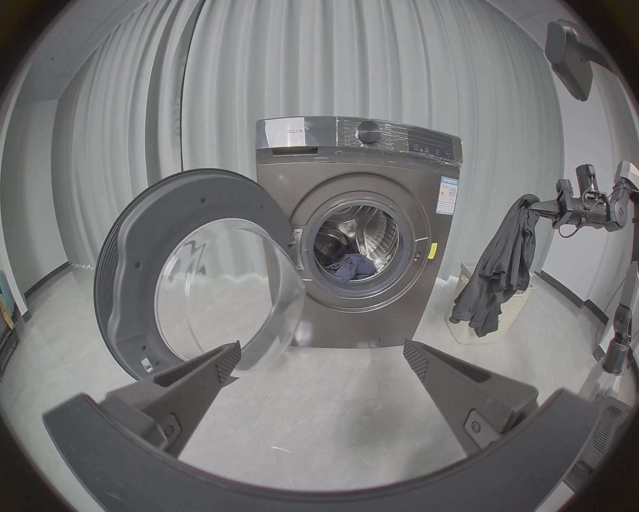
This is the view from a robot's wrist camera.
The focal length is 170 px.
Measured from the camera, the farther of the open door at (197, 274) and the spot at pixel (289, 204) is the spot at pixel (289, 204).
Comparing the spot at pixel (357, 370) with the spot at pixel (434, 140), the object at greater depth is the spot at pixel (357, 370).
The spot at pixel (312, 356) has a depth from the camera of 68.2 centimetres.
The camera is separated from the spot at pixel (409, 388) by 52.5 centimetres.
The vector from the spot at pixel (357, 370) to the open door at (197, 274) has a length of 67.0 centimetres.
